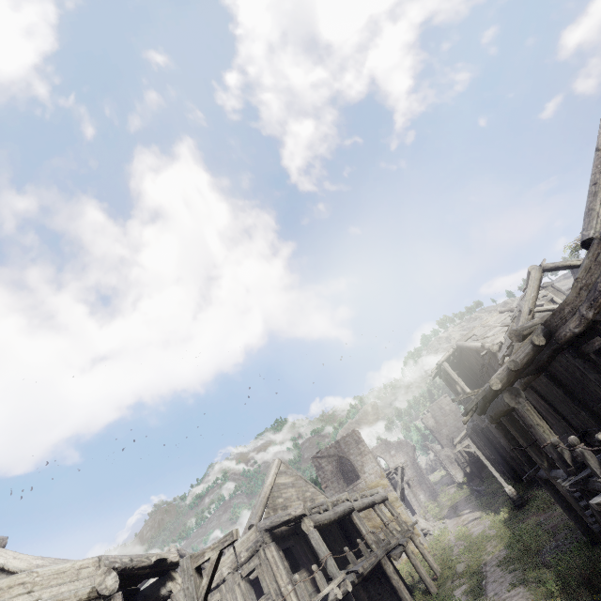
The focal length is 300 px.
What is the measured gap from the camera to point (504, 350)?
16.1m

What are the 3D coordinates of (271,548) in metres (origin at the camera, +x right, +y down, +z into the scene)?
(-1.16, 10.10, 12.22)

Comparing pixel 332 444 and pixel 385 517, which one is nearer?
pixel 385 517

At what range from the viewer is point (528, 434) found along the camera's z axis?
9859 mm

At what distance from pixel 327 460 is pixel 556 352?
2787 centimetres

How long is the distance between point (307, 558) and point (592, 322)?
573 inches

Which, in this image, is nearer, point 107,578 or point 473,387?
point 107,578

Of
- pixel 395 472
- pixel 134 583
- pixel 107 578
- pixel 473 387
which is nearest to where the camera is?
pixel 107 578

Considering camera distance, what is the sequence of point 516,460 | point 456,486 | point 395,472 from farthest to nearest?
point 456,486 > point 395,472 > point 516,460

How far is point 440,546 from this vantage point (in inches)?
933

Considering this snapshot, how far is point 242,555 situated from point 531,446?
1194 centimetres

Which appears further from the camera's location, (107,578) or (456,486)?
(456,486)

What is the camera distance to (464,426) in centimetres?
4928

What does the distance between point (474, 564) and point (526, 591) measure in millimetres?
7782

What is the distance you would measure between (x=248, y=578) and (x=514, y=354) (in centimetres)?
1359

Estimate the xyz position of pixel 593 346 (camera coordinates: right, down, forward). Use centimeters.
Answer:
(727, 113, 745)

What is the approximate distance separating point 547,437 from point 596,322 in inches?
129

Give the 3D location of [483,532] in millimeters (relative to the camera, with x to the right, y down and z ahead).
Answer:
(11976, 15239, 19703)

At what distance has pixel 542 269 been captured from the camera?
47.1ft

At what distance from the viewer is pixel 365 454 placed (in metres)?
30.9

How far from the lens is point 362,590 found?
1508 centimetres

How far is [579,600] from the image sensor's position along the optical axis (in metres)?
7.48

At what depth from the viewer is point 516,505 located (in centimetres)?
2039
